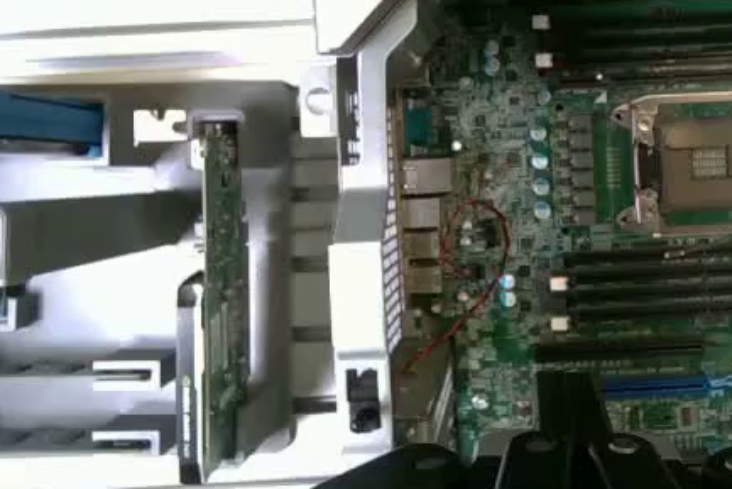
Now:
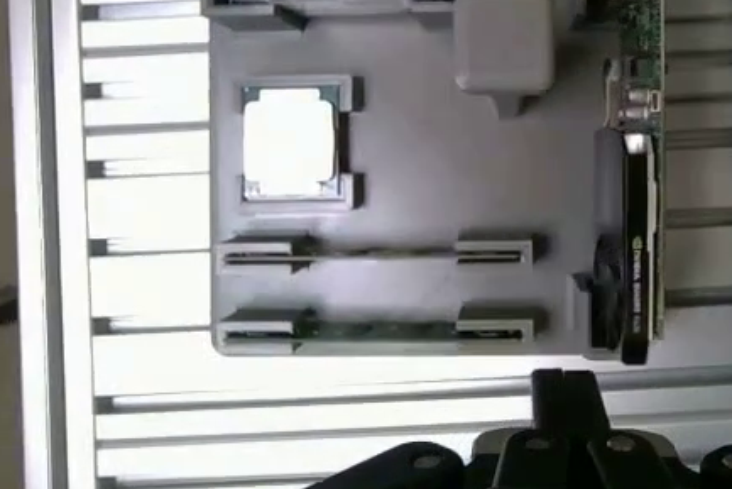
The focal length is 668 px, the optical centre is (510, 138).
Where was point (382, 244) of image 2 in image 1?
[52, 357]
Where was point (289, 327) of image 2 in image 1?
out of view
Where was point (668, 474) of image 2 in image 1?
on the gripper
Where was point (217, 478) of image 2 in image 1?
out of view
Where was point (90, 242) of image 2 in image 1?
out of view
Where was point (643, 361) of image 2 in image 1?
[198, 481]
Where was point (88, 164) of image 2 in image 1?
out of view
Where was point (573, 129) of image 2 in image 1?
hidden
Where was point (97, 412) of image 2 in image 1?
out of view
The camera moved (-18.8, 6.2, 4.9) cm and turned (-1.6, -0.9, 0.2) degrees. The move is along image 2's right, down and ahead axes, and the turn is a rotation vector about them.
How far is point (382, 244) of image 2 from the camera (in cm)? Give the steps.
Same point in image 1: (52, 357)
Lens distortion: too large to triangulate
Depth ≈ 32.7 cm
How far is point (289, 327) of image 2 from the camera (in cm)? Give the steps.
Same point in image 1: out of view, so can't triangulate
Depth ≈ 30.4 cm
